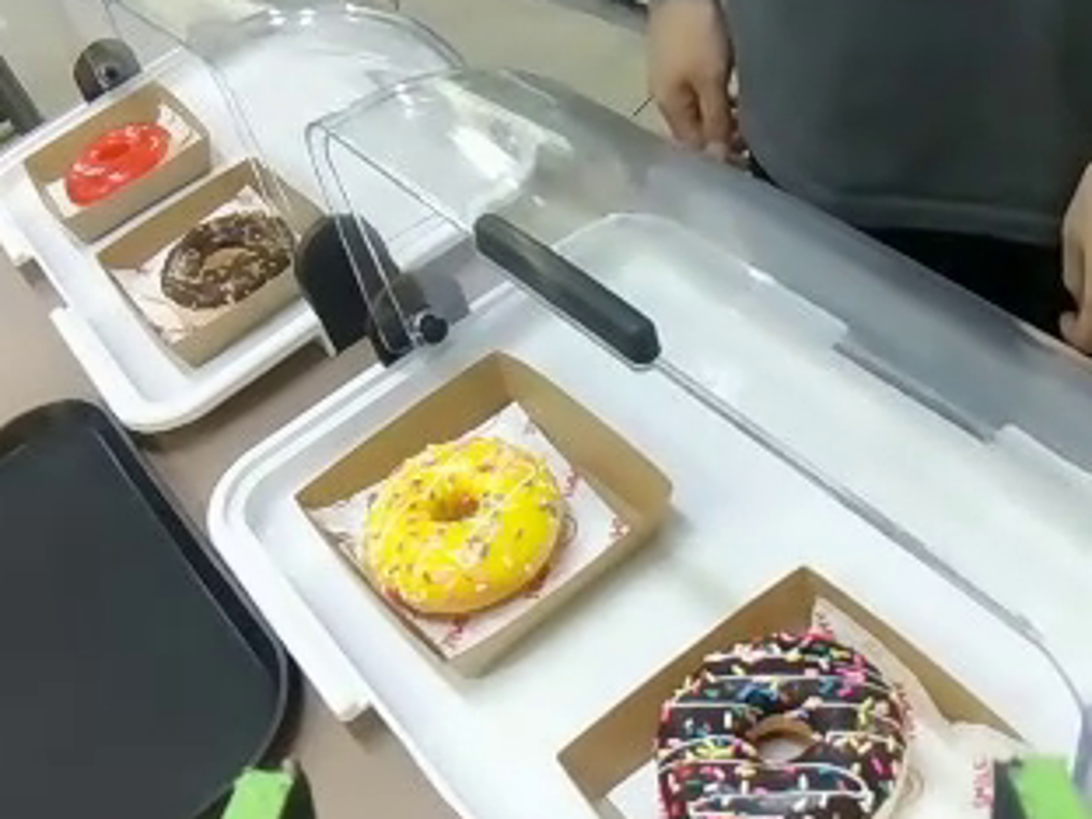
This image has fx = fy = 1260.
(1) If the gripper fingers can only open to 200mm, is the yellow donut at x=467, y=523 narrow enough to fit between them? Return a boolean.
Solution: true
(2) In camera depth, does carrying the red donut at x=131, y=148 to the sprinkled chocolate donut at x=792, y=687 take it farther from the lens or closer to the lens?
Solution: closer
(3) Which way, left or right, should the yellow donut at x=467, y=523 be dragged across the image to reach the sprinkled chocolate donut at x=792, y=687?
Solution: right
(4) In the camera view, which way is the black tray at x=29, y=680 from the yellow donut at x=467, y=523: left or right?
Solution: left
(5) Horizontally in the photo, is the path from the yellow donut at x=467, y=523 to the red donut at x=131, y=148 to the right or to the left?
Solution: left
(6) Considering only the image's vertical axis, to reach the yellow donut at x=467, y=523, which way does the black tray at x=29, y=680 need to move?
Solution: up
